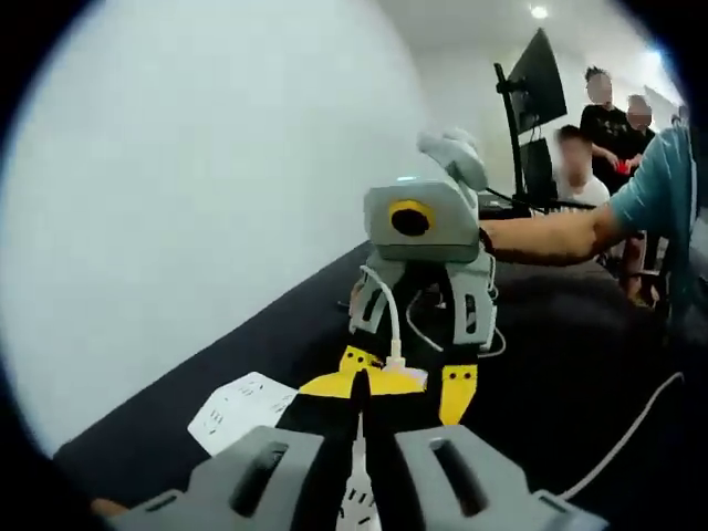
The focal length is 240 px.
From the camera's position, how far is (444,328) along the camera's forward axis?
0.919ft

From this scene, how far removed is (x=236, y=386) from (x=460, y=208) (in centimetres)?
23.6

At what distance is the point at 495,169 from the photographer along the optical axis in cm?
186.7

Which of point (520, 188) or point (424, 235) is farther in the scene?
point (520, 188)

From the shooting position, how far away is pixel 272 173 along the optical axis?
0.423m

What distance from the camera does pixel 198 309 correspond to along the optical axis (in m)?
0.298

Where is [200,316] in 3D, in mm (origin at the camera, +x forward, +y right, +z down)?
(301, -253, 80)

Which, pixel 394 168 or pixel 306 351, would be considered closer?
pixel 306 351

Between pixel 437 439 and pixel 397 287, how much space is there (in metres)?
0.127

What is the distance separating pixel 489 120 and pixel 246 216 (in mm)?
2353

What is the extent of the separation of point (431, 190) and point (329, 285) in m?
0.382

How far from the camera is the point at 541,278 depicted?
34.2cm

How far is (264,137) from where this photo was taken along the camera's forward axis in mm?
392

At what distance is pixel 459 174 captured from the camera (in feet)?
0.404

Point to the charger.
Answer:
(403, 372)

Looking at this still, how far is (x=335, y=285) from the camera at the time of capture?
1.540 feet

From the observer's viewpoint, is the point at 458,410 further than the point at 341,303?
No

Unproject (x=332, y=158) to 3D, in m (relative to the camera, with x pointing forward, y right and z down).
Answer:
(0.604, -0.077, -0.303)
